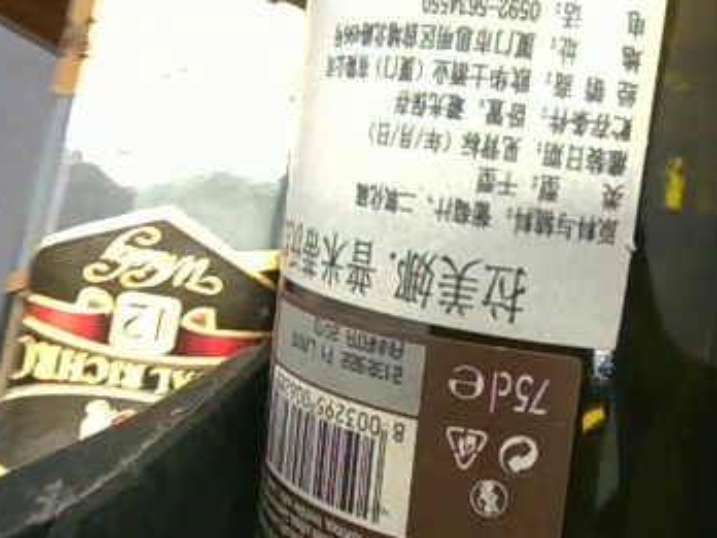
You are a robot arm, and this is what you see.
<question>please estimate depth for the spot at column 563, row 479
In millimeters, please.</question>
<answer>Maybe 96 millimeters.</answer>
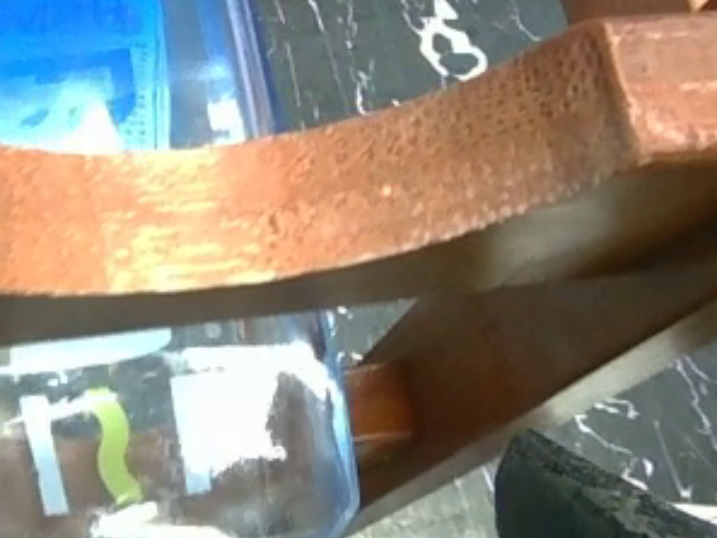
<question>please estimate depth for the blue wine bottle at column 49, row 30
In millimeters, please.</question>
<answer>Maybe 161 millimeters.</answer>
